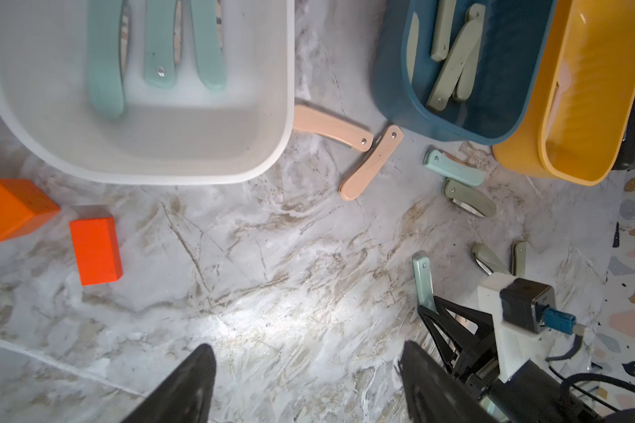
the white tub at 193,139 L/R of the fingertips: left
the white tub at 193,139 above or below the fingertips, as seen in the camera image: above
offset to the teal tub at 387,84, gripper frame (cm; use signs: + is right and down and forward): 7.4, -9.4, 18.7
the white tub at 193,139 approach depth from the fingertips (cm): 15.6
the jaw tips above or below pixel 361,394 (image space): above
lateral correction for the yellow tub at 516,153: right
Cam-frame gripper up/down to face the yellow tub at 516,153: up
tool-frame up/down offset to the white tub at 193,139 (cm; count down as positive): -5.2
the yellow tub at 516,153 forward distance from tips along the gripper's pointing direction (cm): 23.3
